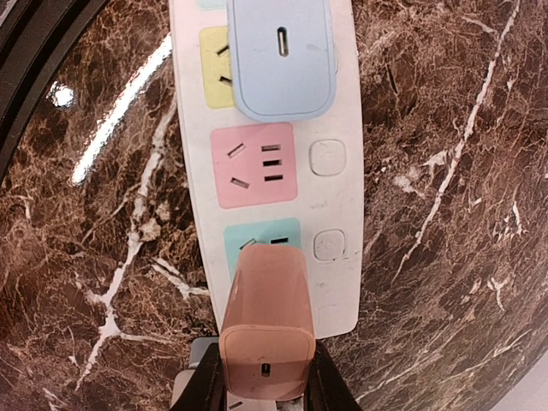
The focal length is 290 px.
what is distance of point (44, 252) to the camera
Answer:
approximately 147mm
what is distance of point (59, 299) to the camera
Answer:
approximately 157mm
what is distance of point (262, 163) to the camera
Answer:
approximately 121mm
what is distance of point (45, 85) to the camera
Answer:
approximately 119mm
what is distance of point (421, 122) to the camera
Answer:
approximately 154mm
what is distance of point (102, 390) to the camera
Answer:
approximately 187mm
